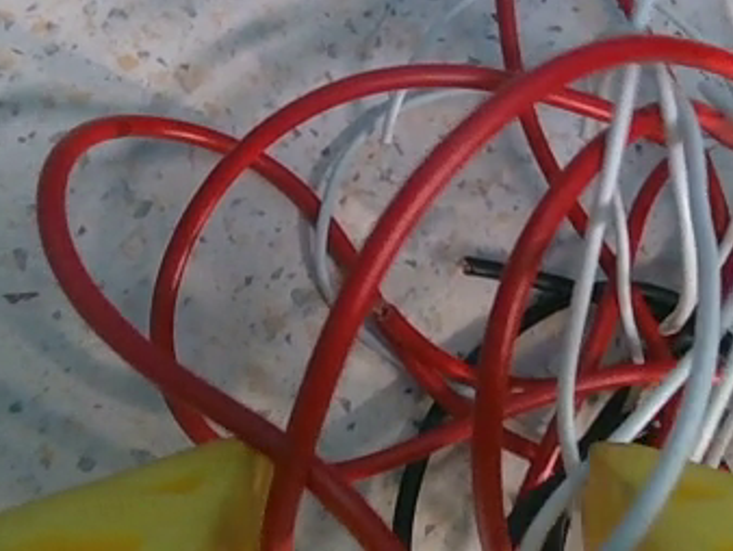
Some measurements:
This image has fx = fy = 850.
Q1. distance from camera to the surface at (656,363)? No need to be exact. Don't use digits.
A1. Fourteen centimetres.

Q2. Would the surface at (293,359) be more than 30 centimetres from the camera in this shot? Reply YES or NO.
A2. NO.

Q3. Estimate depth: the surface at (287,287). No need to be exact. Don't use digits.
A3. Fourteen centimetres.

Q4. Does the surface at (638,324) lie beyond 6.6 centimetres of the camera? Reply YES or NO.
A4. YES.

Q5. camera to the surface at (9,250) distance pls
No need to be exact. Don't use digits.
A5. Twelve centimetres.

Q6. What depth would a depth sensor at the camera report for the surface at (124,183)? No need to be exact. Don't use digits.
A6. Thirteen centimetres.

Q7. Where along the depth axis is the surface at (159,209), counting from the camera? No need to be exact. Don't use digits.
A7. Thirteen centimetres.

